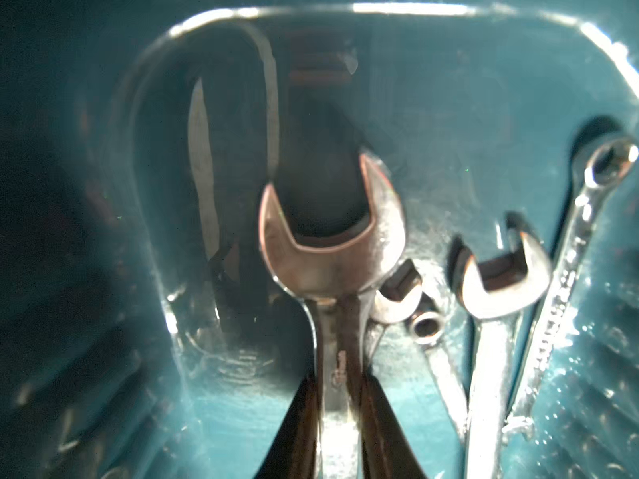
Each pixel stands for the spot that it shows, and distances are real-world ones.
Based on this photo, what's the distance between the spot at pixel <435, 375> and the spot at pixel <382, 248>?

0.055 metres

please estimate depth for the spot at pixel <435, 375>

0.092 metres

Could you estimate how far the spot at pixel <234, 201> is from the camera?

0.070 metres

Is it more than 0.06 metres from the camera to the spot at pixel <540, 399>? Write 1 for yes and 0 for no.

1

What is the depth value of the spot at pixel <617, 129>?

0.061 metres

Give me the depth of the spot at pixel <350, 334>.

0.077 metres

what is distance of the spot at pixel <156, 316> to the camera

0.080 metres

